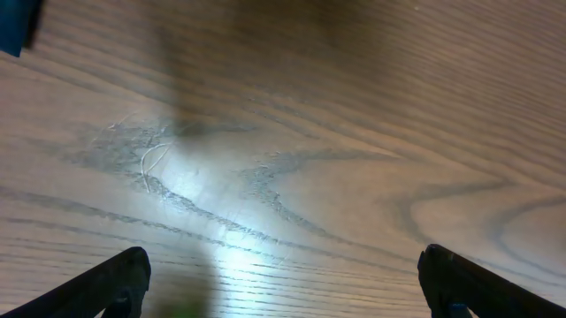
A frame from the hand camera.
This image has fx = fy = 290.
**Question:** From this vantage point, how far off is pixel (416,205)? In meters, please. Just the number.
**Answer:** 0.226

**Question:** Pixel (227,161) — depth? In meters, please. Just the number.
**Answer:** 0.188

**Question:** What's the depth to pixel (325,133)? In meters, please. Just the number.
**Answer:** 0.196

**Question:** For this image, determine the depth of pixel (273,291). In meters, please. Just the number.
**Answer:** 0.221

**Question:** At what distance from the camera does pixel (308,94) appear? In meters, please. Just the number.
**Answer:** 0.187

